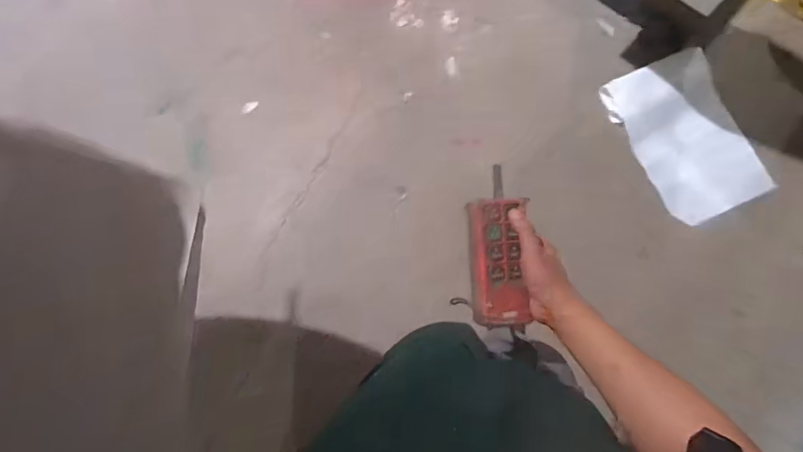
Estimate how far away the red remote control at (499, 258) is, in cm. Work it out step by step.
Edge pixels: (494, 164), (502, 327)
True span across the view ≈ 20.5 cm
Span in pixels = √((502 − 494)² + (327 − 164)²) = 163 px
Focal length ≈ 450 px
Depth = focal length × true span / span in pixels = 450 × 20.5 / 163 = 56.6 cm
